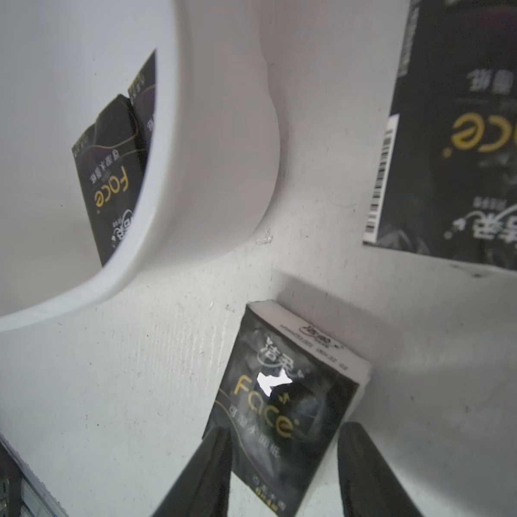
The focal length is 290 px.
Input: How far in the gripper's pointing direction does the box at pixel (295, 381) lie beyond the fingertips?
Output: 5 millimetres
